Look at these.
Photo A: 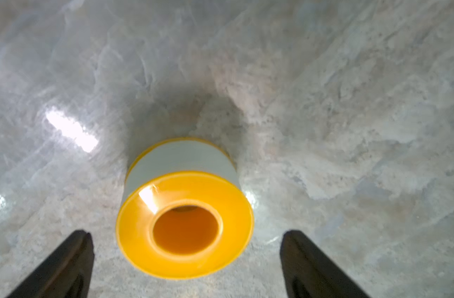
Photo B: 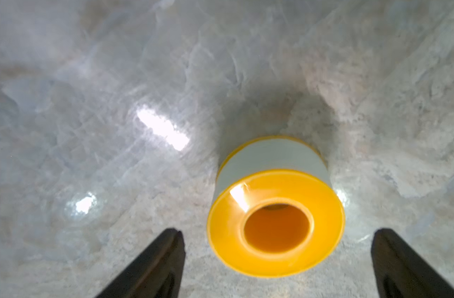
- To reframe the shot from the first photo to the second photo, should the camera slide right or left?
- left
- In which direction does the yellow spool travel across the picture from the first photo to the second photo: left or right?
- right
